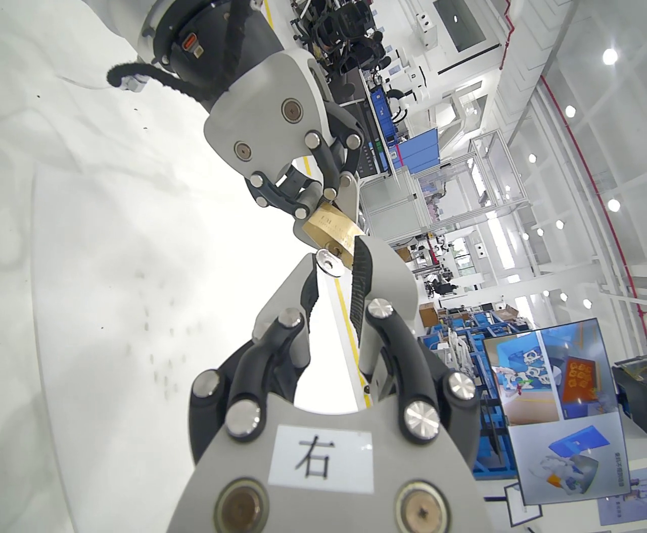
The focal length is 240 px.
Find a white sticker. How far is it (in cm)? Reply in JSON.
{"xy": [309, 458], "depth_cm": 5.9}
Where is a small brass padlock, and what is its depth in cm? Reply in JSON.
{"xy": [333, 232], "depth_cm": 16.2}
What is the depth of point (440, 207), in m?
3.230
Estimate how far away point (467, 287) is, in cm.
618.9
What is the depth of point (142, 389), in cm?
20.0
